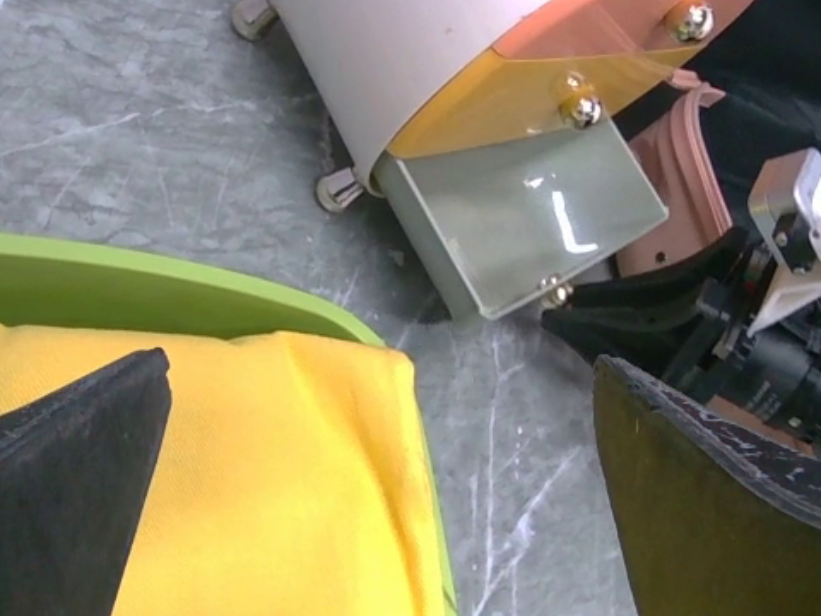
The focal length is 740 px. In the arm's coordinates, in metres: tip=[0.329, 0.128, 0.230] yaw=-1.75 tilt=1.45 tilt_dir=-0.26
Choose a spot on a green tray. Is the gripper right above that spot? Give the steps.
Green tray: at (7, 278)
Spot straight below the gripper: (102, 545)
Error right in the image ≈ -0.066 m
Error up in the image ≈ 0.067 m
Image right, in the arm's axes = (cos(yaw), sin(yaw)) = (cos(-1.75), sin(-1.75)) = (-0.178, -0.984)
Image up, in the arm's axes = (-sin(yaw), cos(yaw)) = (0.984, -0.178)
Move = error right · image right + error up · image up = -0.066 · (-0.178, -0.984) + 0.067 · (0.984, -0.178) = (0.078, 0.053) m
Goal = tip + move = (0.329, 0.128) + (0.078, 0.053) = (0.407, 0.181) m
Length of the move = √(0.078² + 0.053²) = 0.094 m
Lined up (within 0.02 m)? 0.094 ≥ 0.02, so no
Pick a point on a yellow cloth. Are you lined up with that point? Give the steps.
Yellow cloth: at (284, 577)
Spot straight below the gripper: (102, 545)
Error right in the image ≈ 0.047 m
Error up in the image ≈ -0.018 m
Image right, in the arm's axes = (cos(yaw), sin(yaw)) = (cos(-1.75), sin(-1.75)) = (-0.178, -0.984)
Image up, in the arm's axes = (-sin(yaw), cos(yaw)) = (0.984, -0.178)
Move = error right · image right + error up · image up = 0.047 · (-0.178, -0.984) + (-0.018) · (0.984, -0.178) = (-0.026, -0.043) m
Goal = tip + move = (0.329, 0.128) + (-0.026, -0.043) = (0.303, 0.085) m
Length of the move = √((-0.026)² + (-0.043)²) = 0.050 m
Lined up (within 0.02 m)? 0.050 ≥ 0.02, so no
